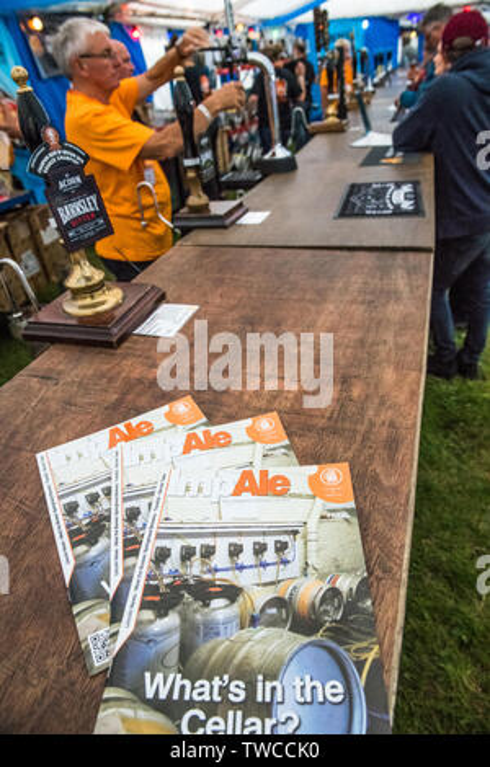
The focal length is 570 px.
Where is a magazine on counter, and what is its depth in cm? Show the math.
Position in the image: (249, 611)
Opposite edges: (187, 735), (314, 467)
Span in the image = sqrt((314 - 187)^2 + (735 - 467)^2) = 297 px
Real span ≈ 19.2 cm
Depth = focal length * real span / span in the image = 570 * 19.2 / 297 = 36.8 cm
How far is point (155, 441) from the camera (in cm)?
49.4
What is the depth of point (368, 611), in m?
0.365
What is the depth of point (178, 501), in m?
0.438
